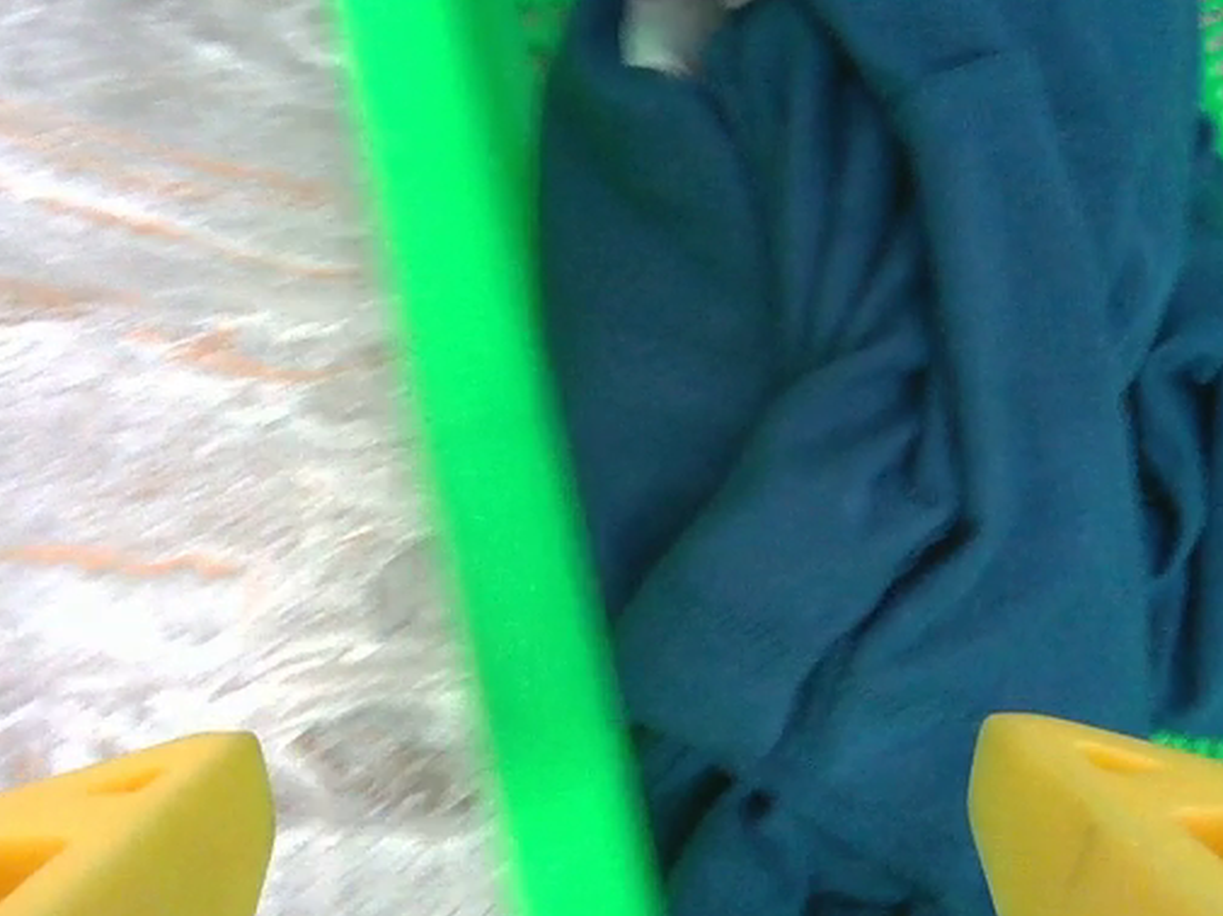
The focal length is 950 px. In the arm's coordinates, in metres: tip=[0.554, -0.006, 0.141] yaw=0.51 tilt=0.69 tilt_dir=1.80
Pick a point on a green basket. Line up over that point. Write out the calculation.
Green basket: at (446, 311)
Spot straight below the gripper: (579, 743)
Gap right in the picture ≈ -0.017 m
Gap up in the picture ≈ 0.052 m
Picture right, in the arm's axes = (cos(yaw), sin(yaw)) = (cos(0.51), sin(0.51)) = (0.873, 0.488)
Picture up, in the arm's axes = (-sin(yaw), cos(yaw)) = (-0.488, 0.873)
Move = gap right * picture right + gap up * picture up = -0.017 * (0.873, 0.488) + 0.052 * (-0.488, 0.873) = (-0.040, 0.037) m
New position = tip + move = (0.554, -0.006) + (-0.040, 0.037) = (0.514, 0.031) m
Distance to move = sqrt((-0.040)^2 + 0.037^2) = 0.054 m
Lined up to begin with (within 0.02 m)? 0.054 >= 0.02, so no
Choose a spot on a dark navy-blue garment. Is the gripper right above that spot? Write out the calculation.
Dark navy-blue garment: at (921, 362)
Spot straight below the gripper: (579, 743)
Gap right in the picture ≈ 0.066 m
Gap up in the picture ≈ 0.057 m
Picture right, in the arm's axes = (cos(yaw), sin(yaw)) = (cos(0.51), sin(0.51)) = (0.873, 0.488)
Picture up, in the arm's axes = (-sin(yaw), cos(yaw)) = (-0.488, 0.873)
Move = gap right * picture right + gap up * picture up = 0.066 * (0.873, 0.488) + 0.057 * (-0.488, 0.873) = (0.030, 0.082) m
New position = tip + move = (0.554, -0.006) + (0.030, 0.082) = (0.584, 0.076) m
Distance to move = sqrt(0.030^2 + 0.082^2) = 0.087 m
Lined up (within 0.02 m)? 0.087 >= 0.02, so no
